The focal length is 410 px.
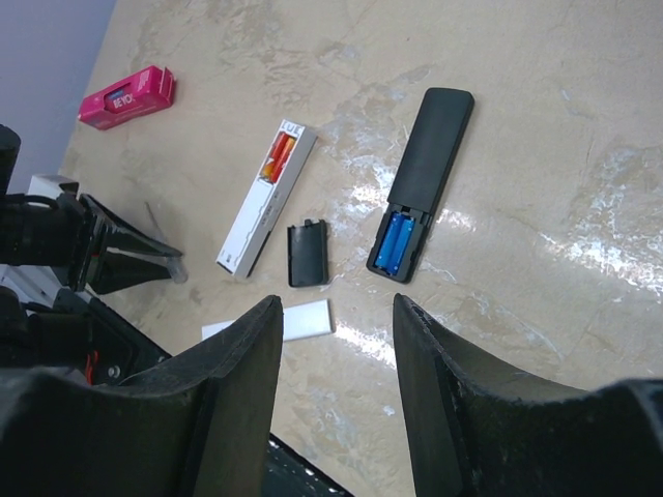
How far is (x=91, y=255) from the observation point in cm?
37.7

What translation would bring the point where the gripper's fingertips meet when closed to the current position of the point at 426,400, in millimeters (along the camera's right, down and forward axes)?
(21, 14, -60)

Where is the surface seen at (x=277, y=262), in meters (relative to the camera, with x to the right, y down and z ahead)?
(-0.058, 0.007, 0.379)

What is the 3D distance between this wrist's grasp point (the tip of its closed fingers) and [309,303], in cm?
20.3

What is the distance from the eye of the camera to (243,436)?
9.2 cm

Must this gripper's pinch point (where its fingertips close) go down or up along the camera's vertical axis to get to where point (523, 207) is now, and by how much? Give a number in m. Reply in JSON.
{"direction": "up", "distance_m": 0.050}

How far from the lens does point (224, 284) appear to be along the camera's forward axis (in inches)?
16.19

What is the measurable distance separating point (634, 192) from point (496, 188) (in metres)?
0.081

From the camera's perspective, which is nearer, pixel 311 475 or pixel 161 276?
pixel 311 475

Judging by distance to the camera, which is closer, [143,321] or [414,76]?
[414,76]

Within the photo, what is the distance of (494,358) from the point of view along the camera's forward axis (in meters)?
0.087

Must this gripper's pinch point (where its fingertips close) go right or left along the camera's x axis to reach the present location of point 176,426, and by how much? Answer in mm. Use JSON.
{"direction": "left", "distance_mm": 21}

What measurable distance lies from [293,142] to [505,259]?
0.204m

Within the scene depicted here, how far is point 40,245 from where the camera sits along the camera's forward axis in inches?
14.17

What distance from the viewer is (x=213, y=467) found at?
71 millimetres

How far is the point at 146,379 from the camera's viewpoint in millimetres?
73

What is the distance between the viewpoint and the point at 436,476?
82 millimetres

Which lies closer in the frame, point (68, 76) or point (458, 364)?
point (458, 364)

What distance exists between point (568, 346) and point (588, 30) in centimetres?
21.1

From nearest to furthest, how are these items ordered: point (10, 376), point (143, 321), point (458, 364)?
point (10, 376), point (458, 364), point (143, 321)

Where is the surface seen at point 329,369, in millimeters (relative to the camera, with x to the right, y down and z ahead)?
(-8, 93, 333)

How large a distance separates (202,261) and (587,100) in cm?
36.8

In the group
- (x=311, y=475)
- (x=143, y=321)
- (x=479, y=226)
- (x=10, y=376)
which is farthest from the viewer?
(x=143, y=321)

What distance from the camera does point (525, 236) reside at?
27.2 centimetres

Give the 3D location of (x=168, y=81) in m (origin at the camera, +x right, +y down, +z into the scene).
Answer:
(-0.211, -0.214, 0.498)

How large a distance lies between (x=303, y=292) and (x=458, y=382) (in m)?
0.294

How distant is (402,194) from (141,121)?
408 millimetres
